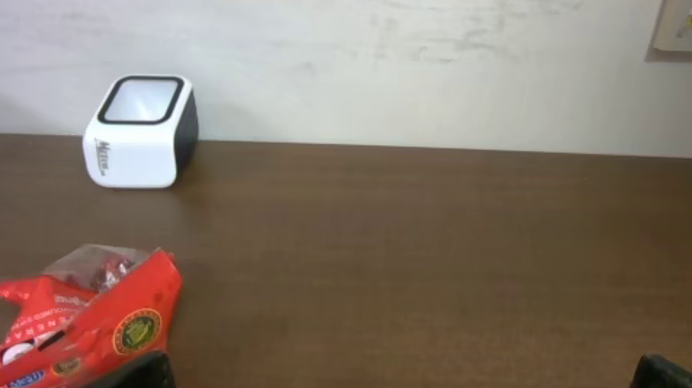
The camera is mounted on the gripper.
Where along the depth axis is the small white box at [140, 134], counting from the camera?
~47.3 cm

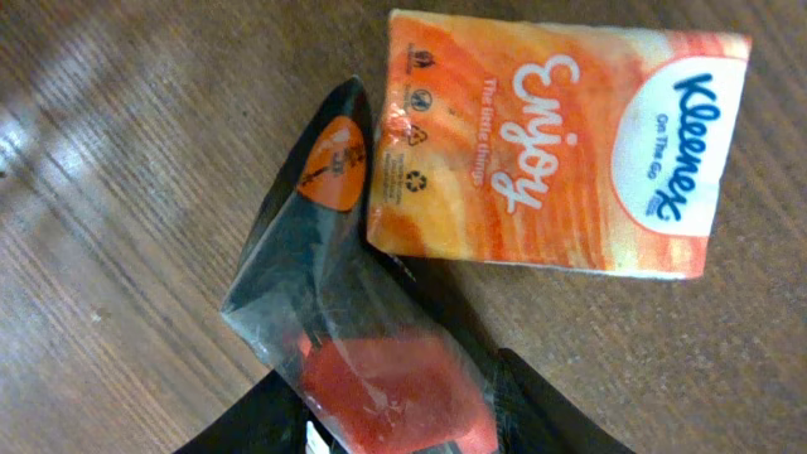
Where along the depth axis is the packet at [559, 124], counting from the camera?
~8.0 cm

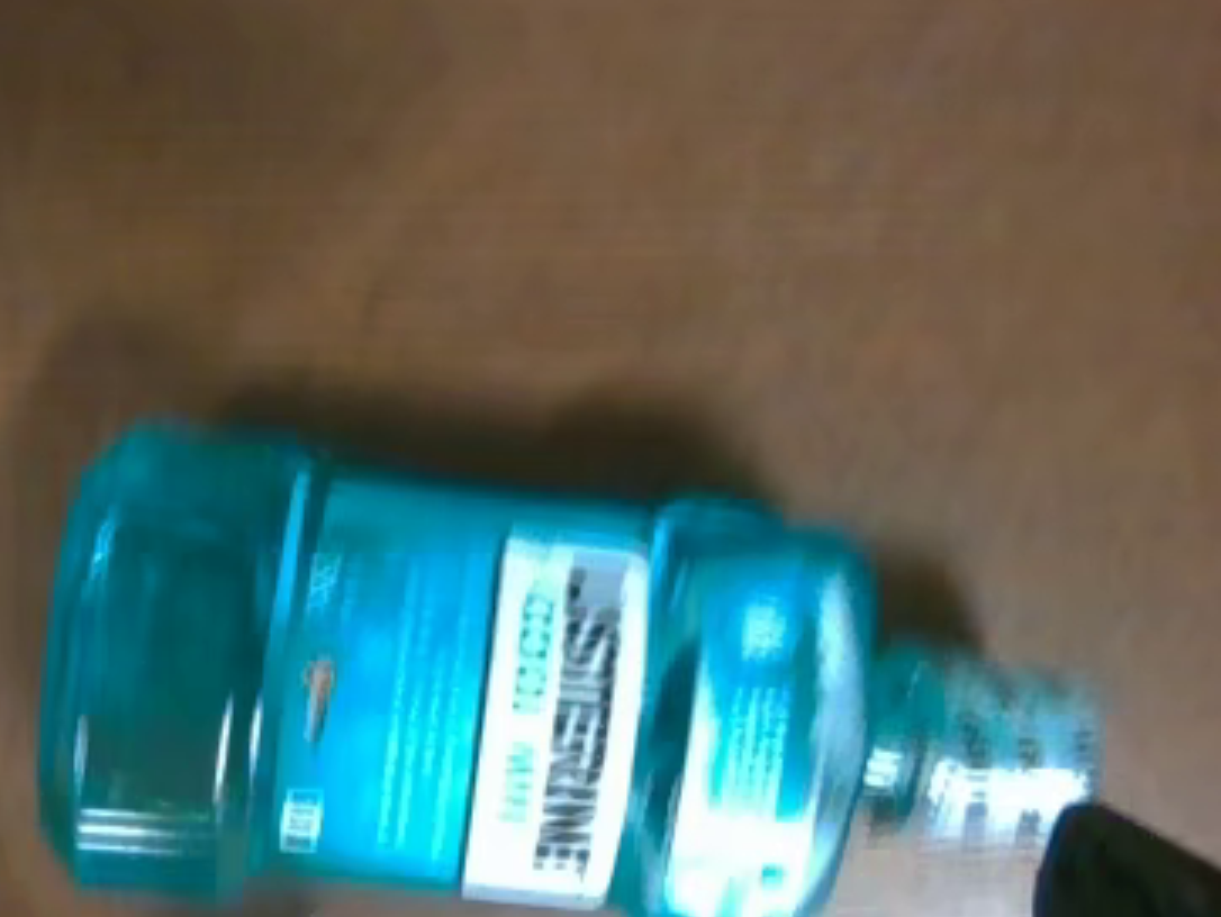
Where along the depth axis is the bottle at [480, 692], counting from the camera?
~17.2 cm

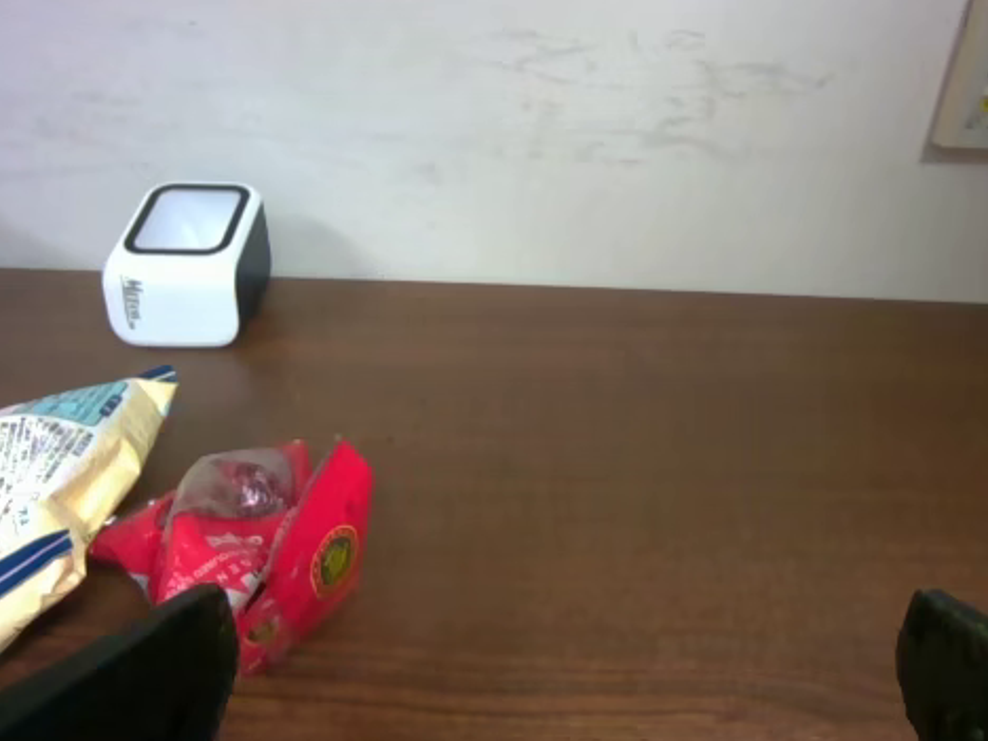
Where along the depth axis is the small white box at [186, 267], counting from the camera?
~47.3 cm

